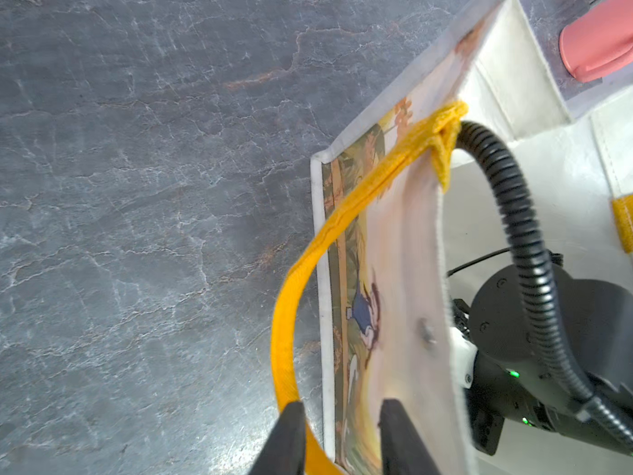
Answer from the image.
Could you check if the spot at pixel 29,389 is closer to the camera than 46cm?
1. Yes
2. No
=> 1
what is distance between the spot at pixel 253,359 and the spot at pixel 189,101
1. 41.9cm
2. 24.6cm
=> 2
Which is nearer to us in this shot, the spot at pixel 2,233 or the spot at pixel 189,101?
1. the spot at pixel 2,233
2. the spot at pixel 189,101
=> 1
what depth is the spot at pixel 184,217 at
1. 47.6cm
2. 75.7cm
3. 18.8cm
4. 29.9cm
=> 4
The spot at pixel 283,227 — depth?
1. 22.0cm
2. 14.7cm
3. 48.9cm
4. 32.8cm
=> 4
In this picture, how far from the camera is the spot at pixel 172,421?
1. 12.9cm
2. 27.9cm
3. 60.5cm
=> 2
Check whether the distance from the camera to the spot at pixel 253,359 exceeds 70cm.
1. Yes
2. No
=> 2
